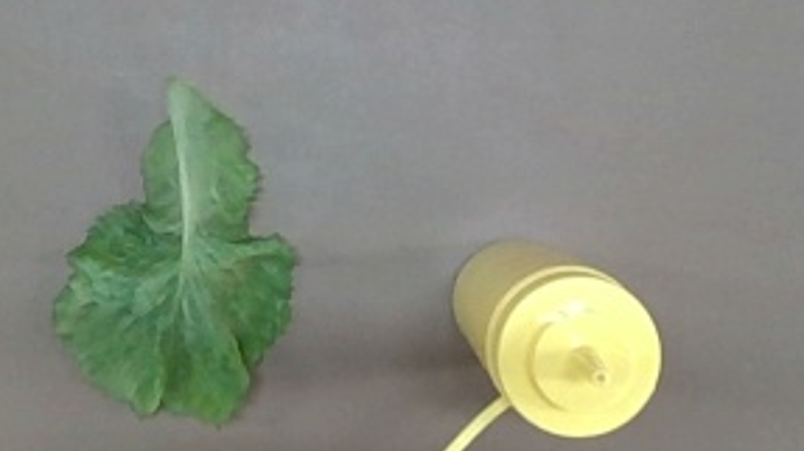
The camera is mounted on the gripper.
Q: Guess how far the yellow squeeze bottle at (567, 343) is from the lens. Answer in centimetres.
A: I'd say 39.6 centimetres.
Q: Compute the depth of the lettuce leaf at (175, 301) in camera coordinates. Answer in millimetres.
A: I'd estimate 555 millimetres.
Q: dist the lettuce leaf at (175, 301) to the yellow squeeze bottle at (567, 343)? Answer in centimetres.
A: That's roughly 22.7 centimetres.
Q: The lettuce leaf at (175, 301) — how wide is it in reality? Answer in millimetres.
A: Around 110 millimetres across.
